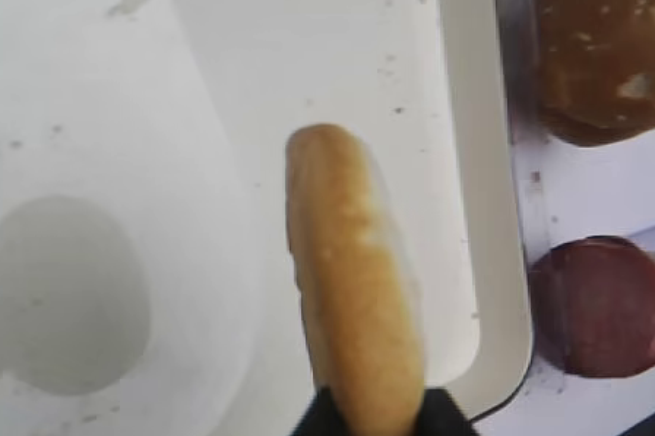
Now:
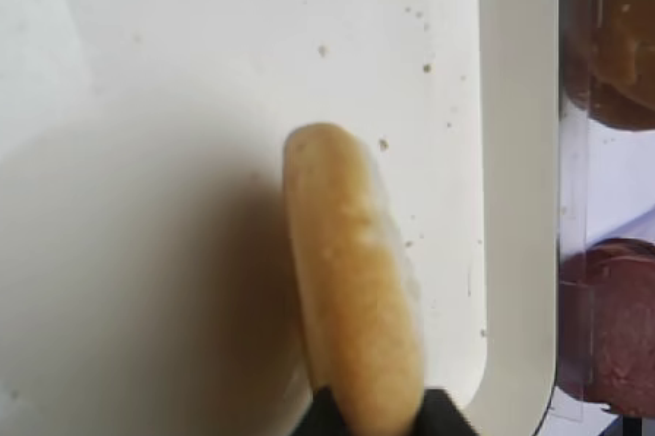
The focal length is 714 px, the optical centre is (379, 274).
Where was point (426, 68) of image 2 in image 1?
[399, 110]
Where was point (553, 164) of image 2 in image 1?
[507, 171]
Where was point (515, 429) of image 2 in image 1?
[497, 387]
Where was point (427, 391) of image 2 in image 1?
on the gripper
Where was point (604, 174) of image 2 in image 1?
[598, 190]
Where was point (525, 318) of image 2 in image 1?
[503, 298]
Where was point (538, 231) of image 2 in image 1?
[504, 226]
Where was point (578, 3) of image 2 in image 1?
[518, 49]
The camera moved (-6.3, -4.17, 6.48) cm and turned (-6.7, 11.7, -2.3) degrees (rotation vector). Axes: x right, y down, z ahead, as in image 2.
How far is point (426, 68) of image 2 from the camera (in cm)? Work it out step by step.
Same point in image 1: (399, 110)
Lens distortion: small
Without the rotation = (399, 110) rotated by (6.7, -11.7, 2.3) degrees = (259, 14)
Disparity in x = 259 − 426 = -167 px
Pixels from centre = 259 − 379 = -120 px
Depth = (focal length × move right − pixels from centre × move ahead) ÷ disparity = (714 × (-6.3) − (-120) × 6.48) ÷ (-167) = (-4498.2 − (-777.6)) ÷ (-167) = -3720.6 ÷ (-167) = 22.3 cm
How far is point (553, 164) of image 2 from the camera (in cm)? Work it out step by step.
Same point in image 1: (507, 171)
Lens distortion: small
Without the rotation = (507, 171) rotated by (6.7, -11.7, 2.3) degrees = (367, 88)
Disparity in x = 367 − 553 = -186 px
Pixels from centre = 367 − 379 = -12 px
Depth = (focal length × move right − pixels from centre × move ahead) ÷ disparity = (714 × (-6.3) − (-12) × 6.48) ÷ (-186) = (-4498.2 − (-77.76)) ÷ (-186) = -4420.44 ÷ (-186) = 23.8 cm
